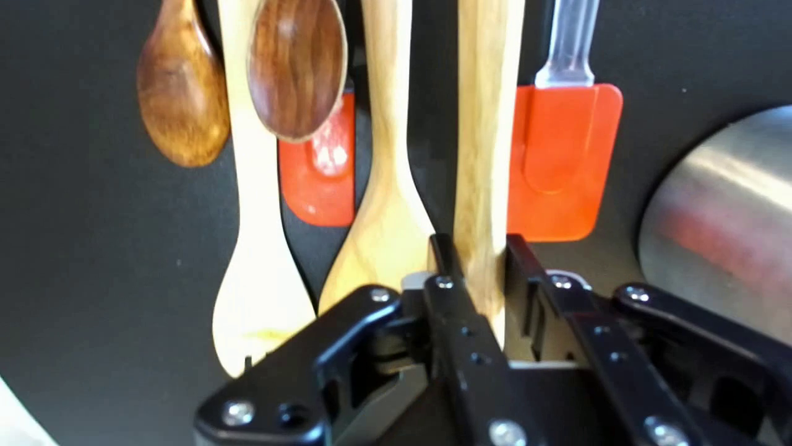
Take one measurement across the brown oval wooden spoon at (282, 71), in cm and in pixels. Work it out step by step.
Real span ≈ 4.2 cm
Endpoints: (248, 71), (346, 71)
Span in the image = 346 − 248 = 98 px
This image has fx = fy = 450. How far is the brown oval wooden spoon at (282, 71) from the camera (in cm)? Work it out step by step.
Depth = focal length × real span ÷ span in the image = 450 × 4.2 ÷ 98 = 19.3 cm
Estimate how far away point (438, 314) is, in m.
0.11
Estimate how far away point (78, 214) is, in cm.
24.1
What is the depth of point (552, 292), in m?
0.12
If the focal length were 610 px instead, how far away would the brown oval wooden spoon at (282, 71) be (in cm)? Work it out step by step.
Depth = focal length × real span ÷ span in the image = 610 × 4.2 ÷ 98 = 26.1 cm
